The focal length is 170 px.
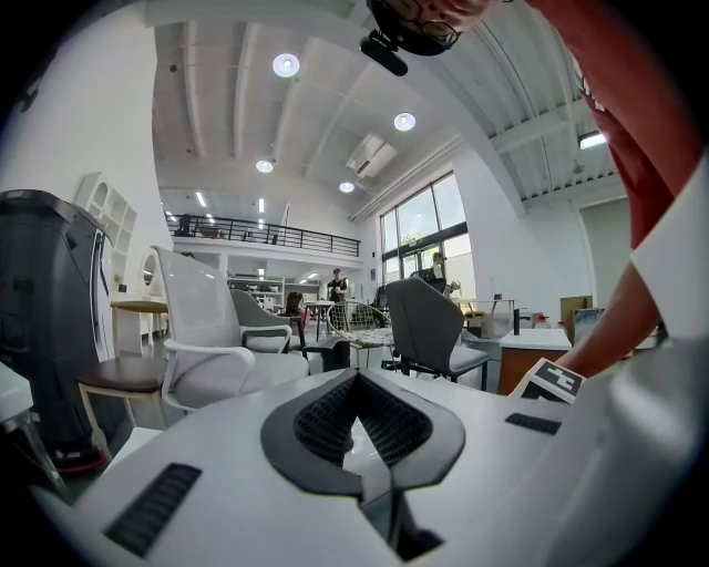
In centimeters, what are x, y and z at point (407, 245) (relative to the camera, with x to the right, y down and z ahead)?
(154.7, -120.7, 468.5)

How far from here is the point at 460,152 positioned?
9.040 feet

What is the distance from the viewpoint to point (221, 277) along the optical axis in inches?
27.88

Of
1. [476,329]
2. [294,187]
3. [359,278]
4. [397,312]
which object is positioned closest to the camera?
[397,312]

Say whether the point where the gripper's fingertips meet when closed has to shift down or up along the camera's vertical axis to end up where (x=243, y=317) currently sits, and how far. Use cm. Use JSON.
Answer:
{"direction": "down", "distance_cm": 11.4}

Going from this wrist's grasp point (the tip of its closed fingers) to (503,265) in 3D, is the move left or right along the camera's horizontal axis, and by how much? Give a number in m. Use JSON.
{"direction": "right", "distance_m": 2.713}

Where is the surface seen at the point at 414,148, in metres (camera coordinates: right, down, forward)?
(1.542, -3.504, 3.404)

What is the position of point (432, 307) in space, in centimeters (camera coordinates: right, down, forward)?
(29.5, 7.9, 59.3)

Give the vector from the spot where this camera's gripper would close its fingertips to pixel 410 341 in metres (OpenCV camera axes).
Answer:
(0.257, 0.207, 0.633)

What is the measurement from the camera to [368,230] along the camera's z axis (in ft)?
18.431

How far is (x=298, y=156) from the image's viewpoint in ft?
12.785

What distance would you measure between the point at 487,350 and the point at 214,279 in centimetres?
325.6

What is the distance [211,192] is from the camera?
11.231 feet

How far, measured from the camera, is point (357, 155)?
3.743 metres

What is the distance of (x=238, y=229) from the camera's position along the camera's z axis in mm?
4082

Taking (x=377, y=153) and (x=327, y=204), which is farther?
(x=327, y=204)

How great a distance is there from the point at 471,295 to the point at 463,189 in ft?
7.484

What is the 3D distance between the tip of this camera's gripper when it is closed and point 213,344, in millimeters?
689

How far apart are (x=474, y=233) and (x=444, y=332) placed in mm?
3334

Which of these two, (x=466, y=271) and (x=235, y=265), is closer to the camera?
(x=466, y=271)

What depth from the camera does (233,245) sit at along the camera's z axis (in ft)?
12.651

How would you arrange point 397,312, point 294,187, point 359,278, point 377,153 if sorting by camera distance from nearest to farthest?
point 397,312
point 377,153
point 294,187
point 359,278

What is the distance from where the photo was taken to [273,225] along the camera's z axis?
4.513 metres

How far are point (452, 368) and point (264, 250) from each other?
16.053ft

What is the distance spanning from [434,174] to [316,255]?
3.977 meters

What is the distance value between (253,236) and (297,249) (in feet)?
4.403

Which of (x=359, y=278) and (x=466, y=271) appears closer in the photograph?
(x=466, y=271)
